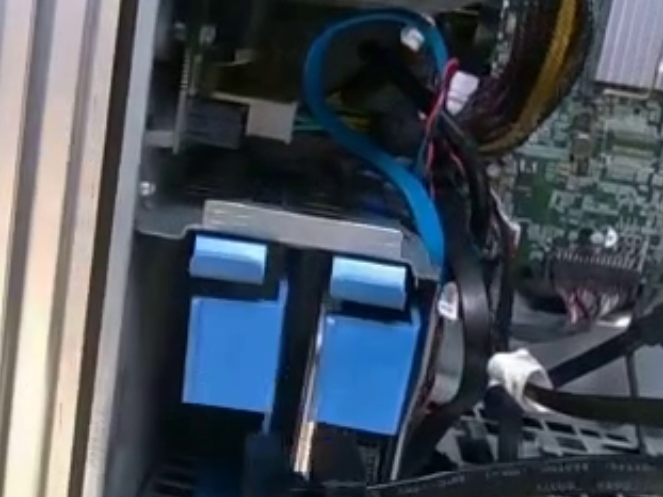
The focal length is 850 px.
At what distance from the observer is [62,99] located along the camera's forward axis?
332 mm

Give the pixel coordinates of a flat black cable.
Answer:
(657, 481)

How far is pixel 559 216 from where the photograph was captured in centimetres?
32.3

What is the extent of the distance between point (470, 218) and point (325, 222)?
7.1cm

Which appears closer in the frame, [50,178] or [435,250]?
[435,250]

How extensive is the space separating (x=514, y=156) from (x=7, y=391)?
9.22 inches

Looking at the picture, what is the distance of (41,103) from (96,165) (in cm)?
3.4

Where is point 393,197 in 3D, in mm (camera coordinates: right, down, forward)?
(16, -14, 223)

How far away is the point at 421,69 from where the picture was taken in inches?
9.44

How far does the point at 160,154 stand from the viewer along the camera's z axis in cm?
19.5

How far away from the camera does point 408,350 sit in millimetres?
193

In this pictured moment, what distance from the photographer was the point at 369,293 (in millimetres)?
184

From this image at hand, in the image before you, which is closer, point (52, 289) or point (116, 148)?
point (116, 148)

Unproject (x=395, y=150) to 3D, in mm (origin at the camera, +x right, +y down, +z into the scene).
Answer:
(18, -28, 243)

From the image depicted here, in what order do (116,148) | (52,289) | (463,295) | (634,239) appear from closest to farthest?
(116,148) < (463,295) < (634,239) < (52,289)

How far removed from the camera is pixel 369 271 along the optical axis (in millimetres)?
187

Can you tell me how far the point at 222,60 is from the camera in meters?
0.207

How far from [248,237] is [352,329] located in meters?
0.031
